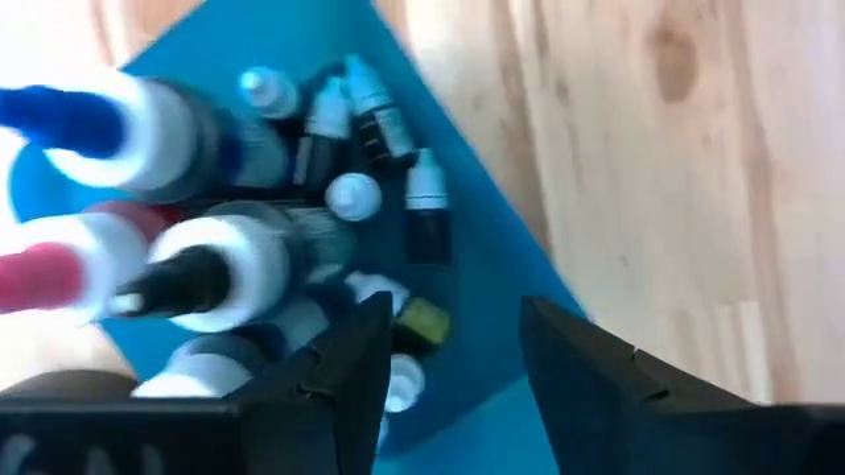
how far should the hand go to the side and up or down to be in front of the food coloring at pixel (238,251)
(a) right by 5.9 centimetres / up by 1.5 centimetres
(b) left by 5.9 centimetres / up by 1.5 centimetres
(b) left by 5.9 centimetres / up by 1.5 centimetres
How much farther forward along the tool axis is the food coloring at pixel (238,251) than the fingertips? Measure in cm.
0.7 centimetres.
